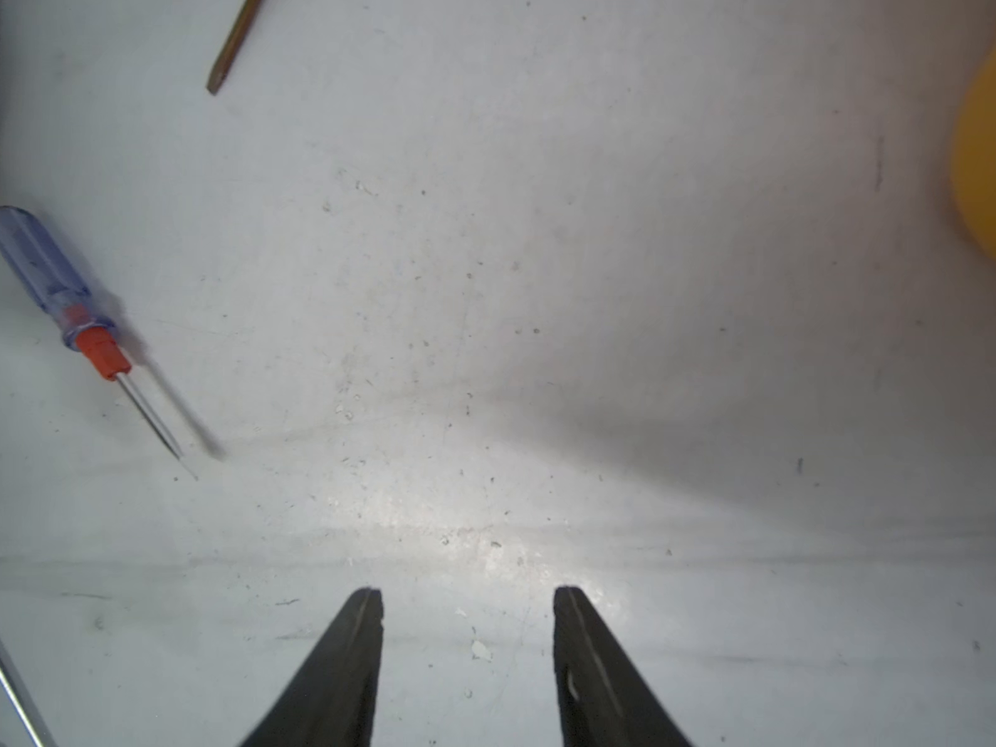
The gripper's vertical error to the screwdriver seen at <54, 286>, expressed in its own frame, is 34 mm up.
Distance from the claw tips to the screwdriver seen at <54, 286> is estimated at 236 mm.
